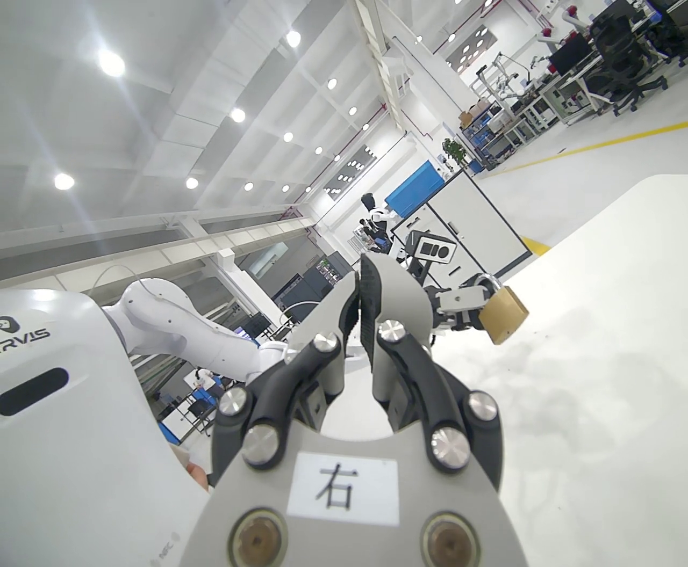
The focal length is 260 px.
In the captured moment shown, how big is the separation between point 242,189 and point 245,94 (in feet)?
6.216

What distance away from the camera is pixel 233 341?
536 millimetres

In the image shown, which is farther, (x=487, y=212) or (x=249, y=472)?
(x=487, y=212)

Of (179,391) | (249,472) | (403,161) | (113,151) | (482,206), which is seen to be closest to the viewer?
(249,472)

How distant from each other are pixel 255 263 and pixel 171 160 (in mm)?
3071

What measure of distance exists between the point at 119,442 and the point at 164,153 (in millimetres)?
4012

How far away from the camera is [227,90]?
3.219 m

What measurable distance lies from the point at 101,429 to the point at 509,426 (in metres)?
0.499

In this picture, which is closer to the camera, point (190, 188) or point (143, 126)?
point (143, 126)

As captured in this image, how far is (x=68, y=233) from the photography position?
2.950 metres

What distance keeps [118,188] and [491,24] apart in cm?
727.3

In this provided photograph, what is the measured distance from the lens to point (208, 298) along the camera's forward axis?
17.087 feet

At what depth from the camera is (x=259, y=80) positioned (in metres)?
3.529

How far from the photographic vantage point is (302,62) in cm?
378.8

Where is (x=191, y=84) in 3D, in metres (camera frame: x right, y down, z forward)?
(-1.800, -2.067, 2.823)

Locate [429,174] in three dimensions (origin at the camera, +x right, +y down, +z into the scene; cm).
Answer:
(68.4, -76.2, 215.2)

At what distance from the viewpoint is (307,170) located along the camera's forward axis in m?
6.143

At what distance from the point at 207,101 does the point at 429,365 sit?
13.535 feet

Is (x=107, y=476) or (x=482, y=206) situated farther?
(x=482, y=206)

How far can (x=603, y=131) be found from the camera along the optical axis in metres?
2.796

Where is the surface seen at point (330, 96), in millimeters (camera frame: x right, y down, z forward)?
(-320, -3197, 4830)

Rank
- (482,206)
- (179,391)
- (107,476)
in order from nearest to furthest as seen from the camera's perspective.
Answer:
(107,476), (482,206), (179,391)

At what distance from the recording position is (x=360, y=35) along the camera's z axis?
4107 mm
